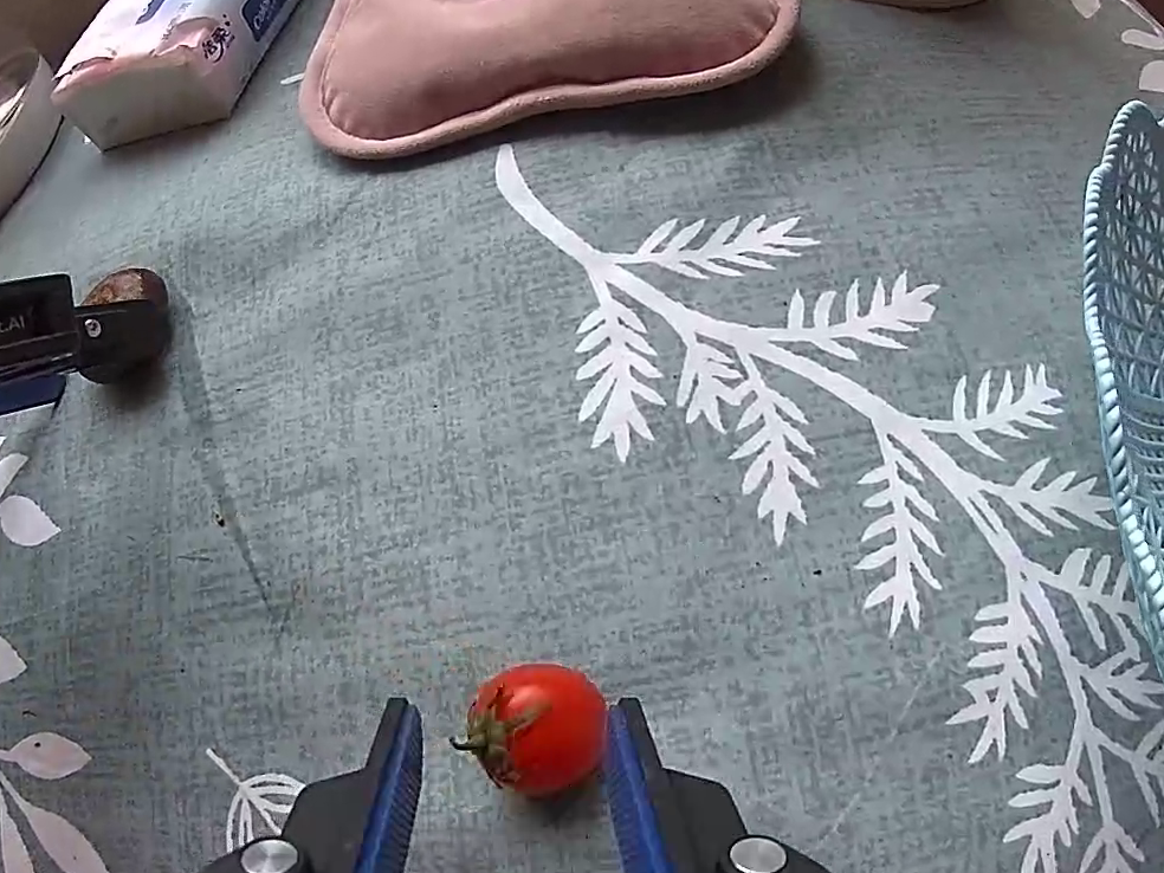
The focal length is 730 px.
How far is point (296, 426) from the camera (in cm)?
19.6
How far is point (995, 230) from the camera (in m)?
0.15
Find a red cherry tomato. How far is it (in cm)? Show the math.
Pixel: (542, 730)
Endpoints: (515, 791), (562, 666)
Span in pixels = sqrt((562 - 515)^2 + (791 - 666)^2) = 134 px
Actual span: about 2.5 cm
Distance from the camera = focal length * actual span / span in pixels = 730 * 2.5 / 134 = 13.6 cm
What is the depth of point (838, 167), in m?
0.17
